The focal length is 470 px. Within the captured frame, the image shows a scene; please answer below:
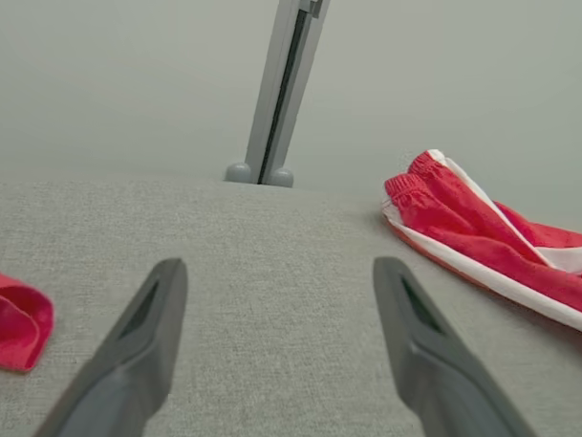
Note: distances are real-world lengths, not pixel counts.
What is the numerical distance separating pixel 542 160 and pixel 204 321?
84.0 centimetres

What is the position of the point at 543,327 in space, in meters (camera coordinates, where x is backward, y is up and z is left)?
(-0.303, -0.071, -0.165)

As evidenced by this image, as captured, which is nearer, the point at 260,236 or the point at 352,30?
the point at 260,236

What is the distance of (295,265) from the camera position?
301 millimetres

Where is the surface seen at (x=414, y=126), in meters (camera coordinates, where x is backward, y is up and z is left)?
(-0.772, 0.149, -0.200)

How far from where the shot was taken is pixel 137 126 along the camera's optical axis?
2.159 feet

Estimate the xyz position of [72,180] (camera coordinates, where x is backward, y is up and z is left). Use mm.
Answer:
(-347, 28, 161)

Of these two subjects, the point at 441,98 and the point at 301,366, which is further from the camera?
the point at 441,98

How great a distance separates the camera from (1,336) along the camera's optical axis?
0.187 metres

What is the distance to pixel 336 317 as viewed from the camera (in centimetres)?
26.1

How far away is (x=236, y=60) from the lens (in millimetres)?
644

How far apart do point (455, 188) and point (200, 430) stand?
27.5 cm

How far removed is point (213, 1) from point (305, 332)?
0.494 m

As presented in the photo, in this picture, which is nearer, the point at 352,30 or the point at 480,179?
the point at 352,30

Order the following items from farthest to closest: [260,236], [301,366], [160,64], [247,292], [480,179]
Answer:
[480,179]
[160,64]
[260,236]
[247,292]
[301,366]

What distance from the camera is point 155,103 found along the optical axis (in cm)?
64.8

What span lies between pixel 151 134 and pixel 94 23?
15.6cm

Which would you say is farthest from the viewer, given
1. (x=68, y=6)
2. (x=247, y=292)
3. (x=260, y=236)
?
(x=68, y=6)

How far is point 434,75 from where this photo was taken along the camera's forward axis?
729 mm

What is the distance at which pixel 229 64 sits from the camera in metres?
0.645

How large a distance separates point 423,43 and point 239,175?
13.20 inches

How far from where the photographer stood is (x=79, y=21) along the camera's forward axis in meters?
0.570

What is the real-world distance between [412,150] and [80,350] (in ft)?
2.245
